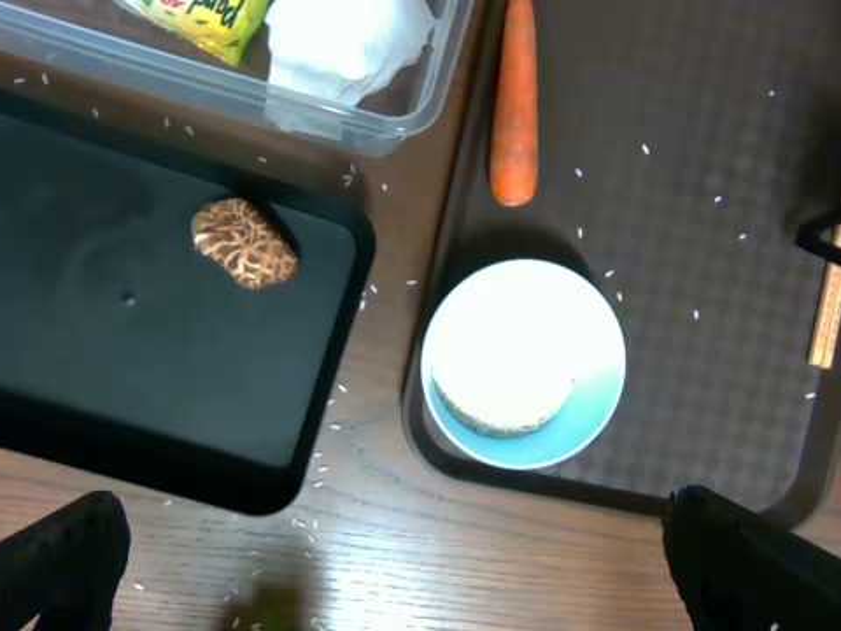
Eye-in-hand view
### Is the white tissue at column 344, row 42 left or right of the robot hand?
I'd say left.

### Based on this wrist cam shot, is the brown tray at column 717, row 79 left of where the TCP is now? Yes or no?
No

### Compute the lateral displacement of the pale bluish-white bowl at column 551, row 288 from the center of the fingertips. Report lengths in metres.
0.092 metres to the right, roughly.

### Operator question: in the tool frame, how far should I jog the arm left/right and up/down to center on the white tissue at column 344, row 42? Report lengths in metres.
Move 0.030 metres to the left and 0.070 metres up.

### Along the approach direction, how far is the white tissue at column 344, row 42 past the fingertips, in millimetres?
295 millimetres from the fingertips.

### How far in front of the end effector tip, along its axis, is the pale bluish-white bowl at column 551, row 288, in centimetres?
About 24.1 centimetres along the axis.

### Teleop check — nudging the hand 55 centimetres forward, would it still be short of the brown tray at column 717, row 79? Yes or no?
No

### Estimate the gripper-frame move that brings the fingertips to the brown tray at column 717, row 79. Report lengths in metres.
Measured from the fingertips in the gripper's frame, the brown tray at column 717, row 79 lies 0.215 metres to the right, 0.048 metres up and 0.340 metres forward.

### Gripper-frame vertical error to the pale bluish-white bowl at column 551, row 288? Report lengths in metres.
You'd move 0.062 metres down.

